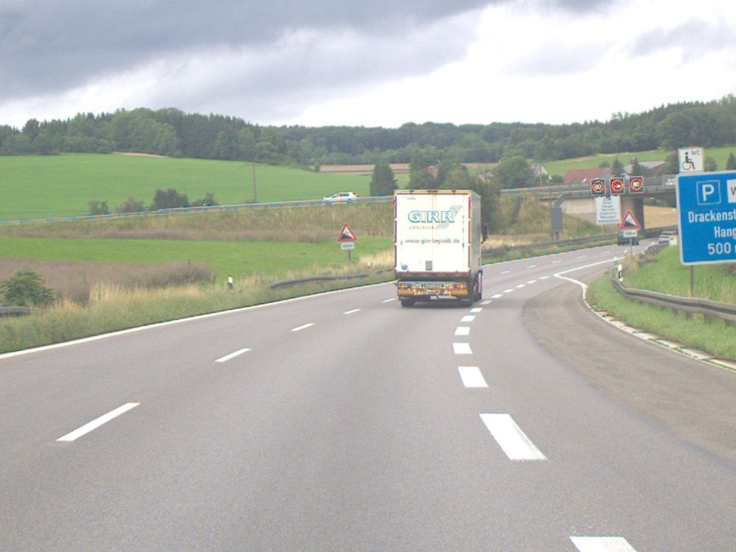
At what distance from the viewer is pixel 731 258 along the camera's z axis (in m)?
66.0

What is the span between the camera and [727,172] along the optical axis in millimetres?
65917

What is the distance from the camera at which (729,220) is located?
65.9 meters

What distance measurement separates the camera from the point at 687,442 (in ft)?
70.5

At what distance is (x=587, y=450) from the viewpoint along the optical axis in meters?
20.5

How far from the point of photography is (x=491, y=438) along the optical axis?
22.0 meters

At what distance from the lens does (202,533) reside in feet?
46.5

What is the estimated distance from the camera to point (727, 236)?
65943mm

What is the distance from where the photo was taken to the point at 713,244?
66.0 metres
